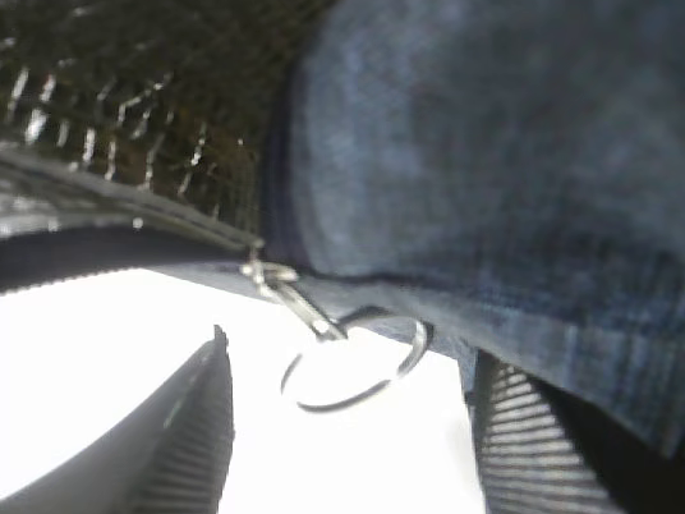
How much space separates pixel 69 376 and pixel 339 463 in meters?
0.134

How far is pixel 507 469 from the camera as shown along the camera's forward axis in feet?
0.320

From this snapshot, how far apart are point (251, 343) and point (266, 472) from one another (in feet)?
0.155

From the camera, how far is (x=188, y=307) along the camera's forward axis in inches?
10.00

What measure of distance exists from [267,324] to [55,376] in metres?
0.103

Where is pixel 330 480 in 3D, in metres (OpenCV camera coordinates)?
(-0.004, 0.067, 0.192)

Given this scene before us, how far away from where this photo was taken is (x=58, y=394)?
263 millimetres

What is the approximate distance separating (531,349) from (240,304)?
0.559 ft

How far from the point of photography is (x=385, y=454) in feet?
0.617

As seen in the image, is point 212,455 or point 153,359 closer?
point 212,455

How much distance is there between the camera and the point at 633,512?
0.214ft

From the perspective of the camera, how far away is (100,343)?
267 mm

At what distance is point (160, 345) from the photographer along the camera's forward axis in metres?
0.251

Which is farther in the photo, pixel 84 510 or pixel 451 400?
pixel 451 400

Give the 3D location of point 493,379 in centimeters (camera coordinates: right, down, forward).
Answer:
(2.5, 2.0, 10.3)

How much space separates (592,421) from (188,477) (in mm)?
55

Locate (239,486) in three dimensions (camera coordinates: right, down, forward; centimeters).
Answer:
(-3.3, 7.3, 20.5)

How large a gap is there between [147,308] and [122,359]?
22 mm

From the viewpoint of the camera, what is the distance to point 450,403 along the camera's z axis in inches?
7.36

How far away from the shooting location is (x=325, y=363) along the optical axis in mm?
212

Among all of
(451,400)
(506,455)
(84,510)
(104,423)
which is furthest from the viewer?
(104,423)

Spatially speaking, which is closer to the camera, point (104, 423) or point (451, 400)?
point (451, 400)

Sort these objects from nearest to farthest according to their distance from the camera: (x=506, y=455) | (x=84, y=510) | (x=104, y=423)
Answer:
(x=84, y=510)
(x=506, y=455)
(x=104, y=423)
